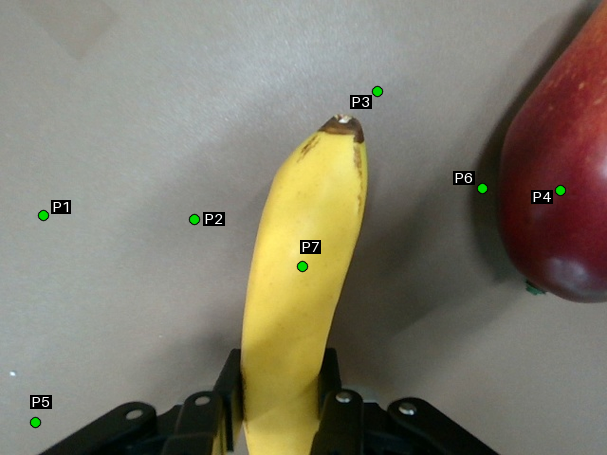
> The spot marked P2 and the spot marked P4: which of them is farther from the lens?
The spot marked P2, it's more distant.
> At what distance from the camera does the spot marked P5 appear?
Roughly 0.179 metres from the viewpoint.
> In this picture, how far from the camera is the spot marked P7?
Looks like 0.123 metres.
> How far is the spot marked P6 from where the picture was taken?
The depth is 0.153 metres.
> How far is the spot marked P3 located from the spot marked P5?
Looks like 0.221 metres.
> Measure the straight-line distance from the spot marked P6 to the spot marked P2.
My estimate is 0.122 metres.
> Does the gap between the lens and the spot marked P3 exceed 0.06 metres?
yep
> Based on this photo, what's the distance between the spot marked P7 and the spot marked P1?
The distance is about 0.116 metres.
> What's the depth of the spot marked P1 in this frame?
That's 0.154 metres.
